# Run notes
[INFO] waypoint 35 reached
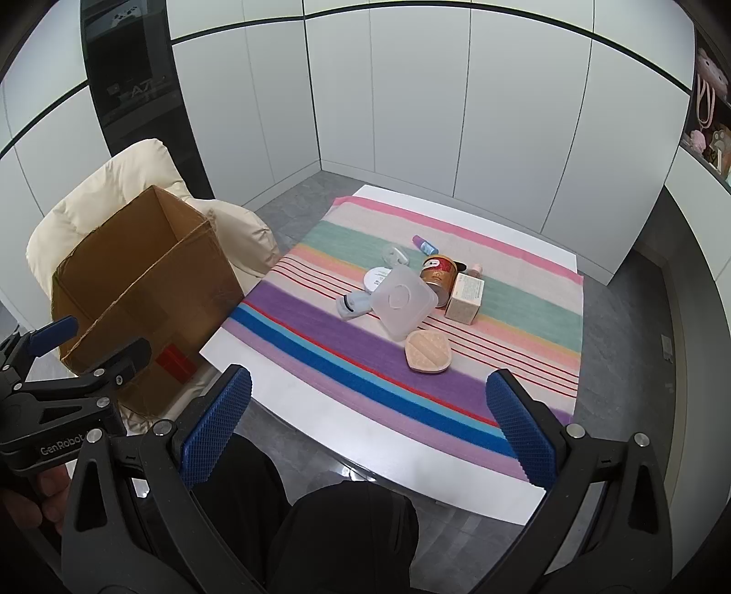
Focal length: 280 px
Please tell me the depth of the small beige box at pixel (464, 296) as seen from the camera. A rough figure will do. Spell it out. three hundred seventy-eight millimetres
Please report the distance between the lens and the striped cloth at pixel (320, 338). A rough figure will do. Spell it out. four hundred two millimetres
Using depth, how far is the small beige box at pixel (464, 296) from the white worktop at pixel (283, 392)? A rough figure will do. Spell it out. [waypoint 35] two hundred eighty-two millimetres
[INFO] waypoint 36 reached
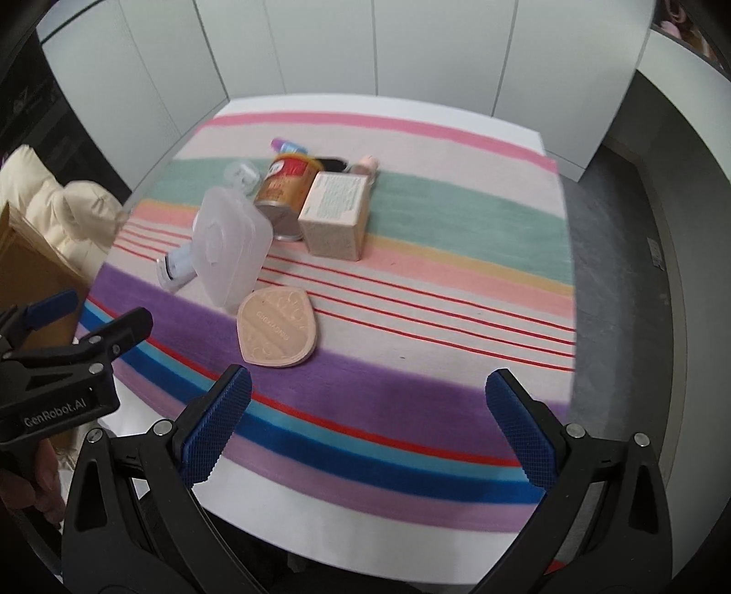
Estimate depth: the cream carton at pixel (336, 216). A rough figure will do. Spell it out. one hundred ninety-six millimetres
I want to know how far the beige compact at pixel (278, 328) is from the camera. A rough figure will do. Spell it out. one hundred ninety-eight millimetres
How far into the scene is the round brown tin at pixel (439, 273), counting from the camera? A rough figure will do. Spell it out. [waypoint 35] four hundred four millimetres
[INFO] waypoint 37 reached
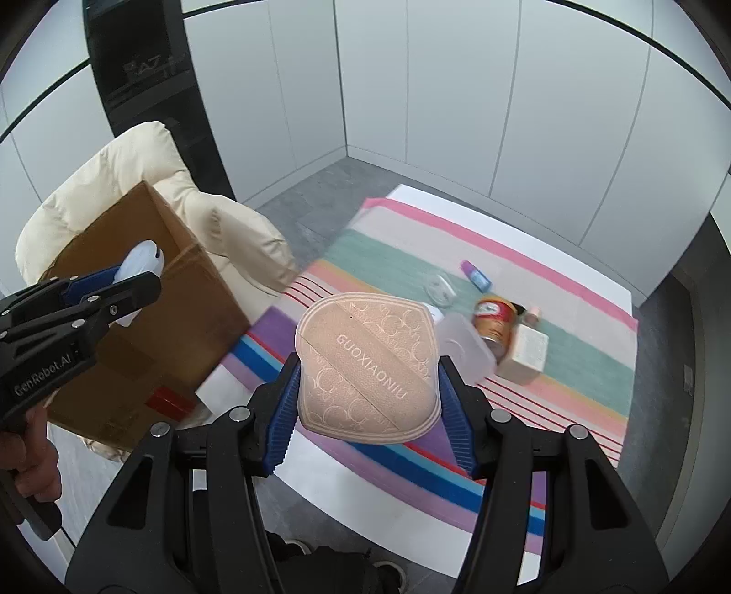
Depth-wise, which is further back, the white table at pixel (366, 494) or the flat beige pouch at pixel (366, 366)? the white table
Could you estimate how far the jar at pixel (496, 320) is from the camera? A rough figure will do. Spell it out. three hundred four millimetres
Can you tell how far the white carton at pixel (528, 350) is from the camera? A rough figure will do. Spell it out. two hundred seventy-eight millimetres
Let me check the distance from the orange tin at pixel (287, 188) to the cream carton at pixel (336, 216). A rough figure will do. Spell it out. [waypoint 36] fifty-four millimetres
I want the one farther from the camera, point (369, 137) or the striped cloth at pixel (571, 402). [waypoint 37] point (369, 137)
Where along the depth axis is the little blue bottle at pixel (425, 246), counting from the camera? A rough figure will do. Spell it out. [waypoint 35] four hundred ninety-nine millimetres
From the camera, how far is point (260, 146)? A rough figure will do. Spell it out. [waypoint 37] one thousand one hundred twenty-nine millimetres
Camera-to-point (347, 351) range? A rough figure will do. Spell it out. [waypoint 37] one hundred nine millimetres
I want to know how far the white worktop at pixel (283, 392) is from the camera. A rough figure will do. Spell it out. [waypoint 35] three hundred fifty millimetres
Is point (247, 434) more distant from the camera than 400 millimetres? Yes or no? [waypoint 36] no
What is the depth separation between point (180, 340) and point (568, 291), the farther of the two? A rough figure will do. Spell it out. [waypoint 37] one hundred thirteen millimetres
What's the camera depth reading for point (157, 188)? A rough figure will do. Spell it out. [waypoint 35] four hundred thirteen millimetres
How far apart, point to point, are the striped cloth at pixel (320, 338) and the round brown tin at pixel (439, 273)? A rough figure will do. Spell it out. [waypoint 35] one hundred ninety-eight millimetres
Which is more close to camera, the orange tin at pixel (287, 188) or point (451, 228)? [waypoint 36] the orange tin at pixel (287, 188)
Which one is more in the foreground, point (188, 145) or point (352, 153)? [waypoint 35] point (188, 145)
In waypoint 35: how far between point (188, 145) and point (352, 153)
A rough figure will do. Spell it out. nine hundred five millimetres
